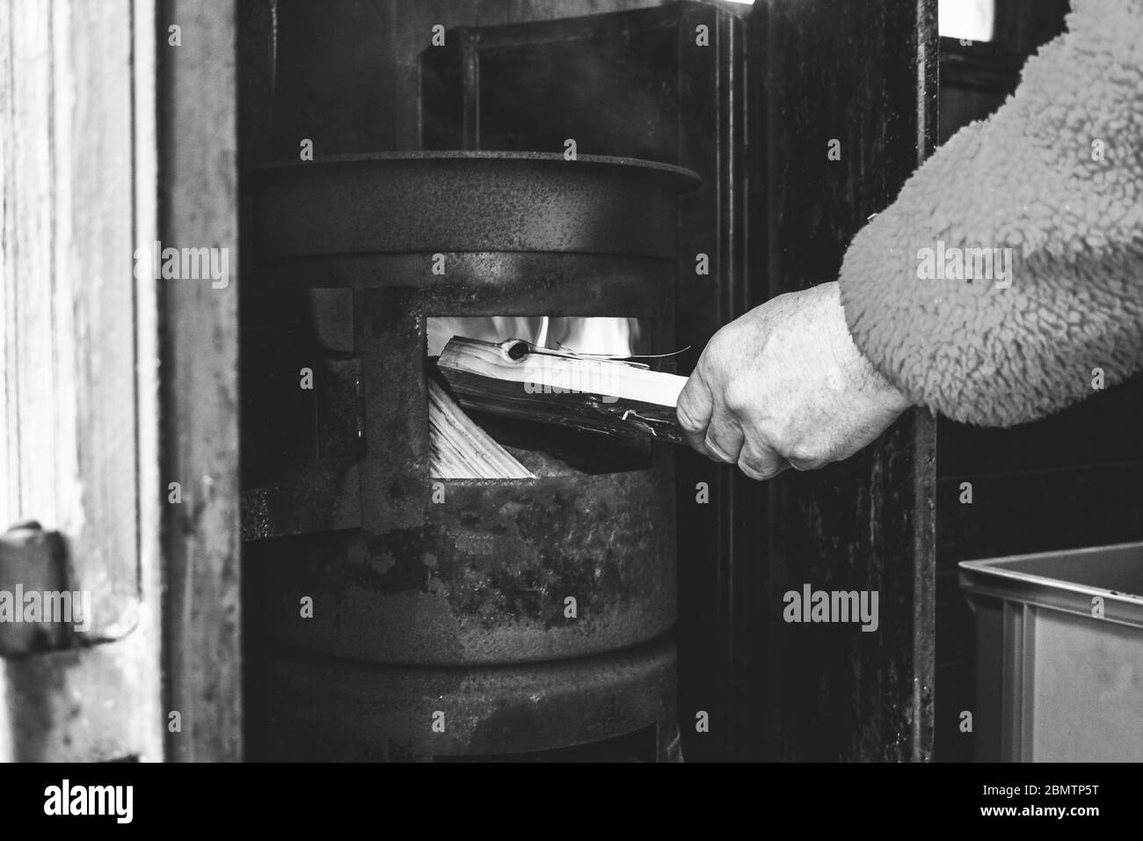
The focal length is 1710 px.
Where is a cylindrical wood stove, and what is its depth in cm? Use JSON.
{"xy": [458, 532], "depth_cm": 112.9}
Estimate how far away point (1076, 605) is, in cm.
128.7
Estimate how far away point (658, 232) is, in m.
1.198
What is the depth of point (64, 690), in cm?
77.2
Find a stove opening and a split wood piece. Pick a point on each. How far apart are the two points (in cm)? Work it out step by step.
Stove opening: at (517, 435), depth ≈ 119.4 cm
Split wood piece: at (563, 389), depth ≈ 113.5 cm
Difference across the image ≈ 4.5 cm
Depth difference = 119.4 − 113.5 = 5.9 cm
Distance = √(difference across the image² + depth difference²) = √(4.5² + 5.9²) = 7.4 cm
